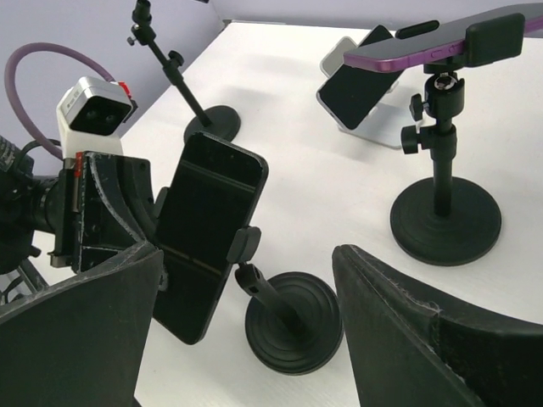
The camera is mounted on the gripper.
**If the robot picked up the phone stand at (x=293, y=322), would it need to carry it left or right to reach the purple phone at (x=391, y=55)?
a: right b: left**
a: right

**Relative to the photo, should the phone stand at (x=293, y=322) be pushed down or up so it arrives at the purple phone at (x=391, y=55)?
a: up b: down**
a: up

